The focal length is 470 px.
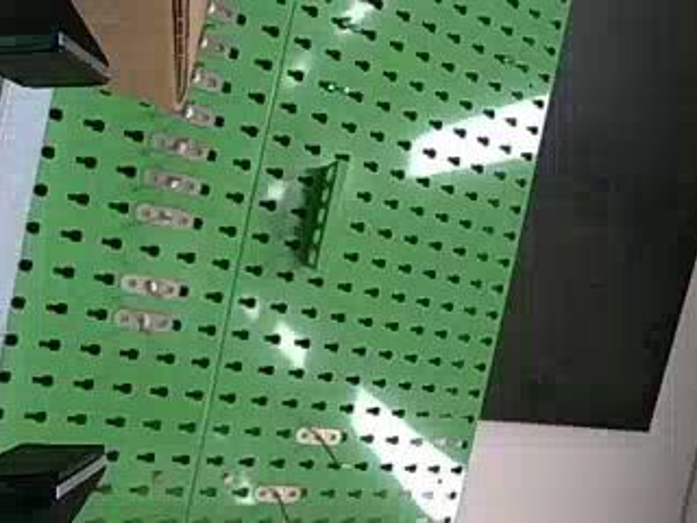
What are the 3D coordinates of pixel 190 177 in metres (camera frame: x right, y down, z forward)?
(-0.222, -0.117, 0.654)

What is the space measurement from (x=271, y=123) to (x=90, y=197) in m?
0.268

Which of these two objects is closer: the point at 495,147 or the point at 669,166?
the point at 495,147

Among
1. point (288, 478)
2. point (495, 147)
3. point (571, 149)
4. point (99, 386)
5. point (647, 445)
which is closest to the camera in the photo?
point (99, 386)

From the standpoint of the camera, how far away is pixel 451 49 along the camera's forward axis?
2.620ft

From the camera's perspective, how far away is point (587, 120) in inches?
48.51

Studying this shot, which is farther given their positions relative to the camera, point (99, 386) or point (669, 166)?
point (669, 166)

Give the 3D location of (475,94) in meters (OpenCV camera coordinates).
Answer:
(0.221, -0.290, 0.823)

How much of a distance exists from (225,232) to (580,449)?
1.339 meters

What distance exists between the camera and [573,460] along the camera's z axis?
1444mm

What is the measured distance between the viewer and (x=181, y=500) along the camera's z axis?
673 mm

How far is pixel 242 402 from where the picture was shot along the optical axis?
69.9 centimetres

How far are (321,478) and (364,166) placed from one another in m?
0.507

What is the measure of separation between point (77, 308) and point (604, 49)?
1341 millimetres

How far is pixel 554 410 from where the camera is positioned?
128.1 cm

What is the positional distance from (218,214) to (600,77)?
3.585 feet

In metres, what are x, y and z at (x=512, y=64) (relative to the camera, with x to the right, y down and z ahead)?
(0.293, -0.353, 0.847)

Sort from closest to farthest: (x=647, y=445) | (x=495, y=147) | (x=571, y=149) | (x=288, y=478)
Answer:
(x=288, y=478) → (x=495, y=147) → (x=571, y=149) → (x=647, y=445)

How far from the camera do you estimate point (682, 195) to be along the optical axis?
4.499 feet

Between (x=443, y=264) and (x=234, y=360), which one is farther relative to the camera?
(x=443, y=264)

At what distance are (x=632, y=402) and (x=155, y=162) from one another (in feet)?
4.702

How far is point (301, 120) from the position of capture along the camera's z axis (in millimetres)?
711

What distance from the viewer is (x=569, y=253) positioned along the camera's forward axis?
4.126ft
